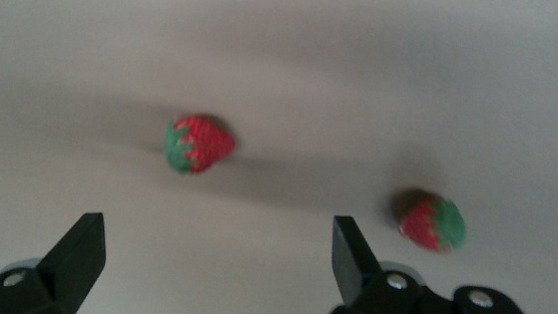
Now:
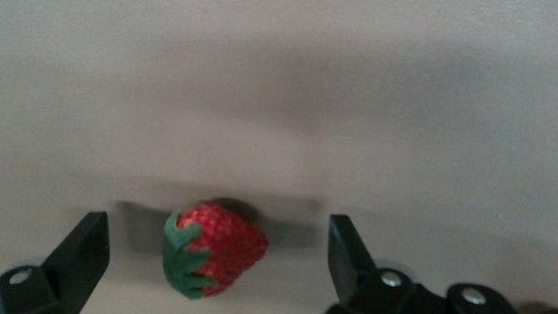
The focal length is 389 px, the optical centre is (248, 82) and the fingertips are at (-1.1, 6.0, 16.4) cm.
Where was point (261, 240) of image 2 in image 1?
[230, 142]
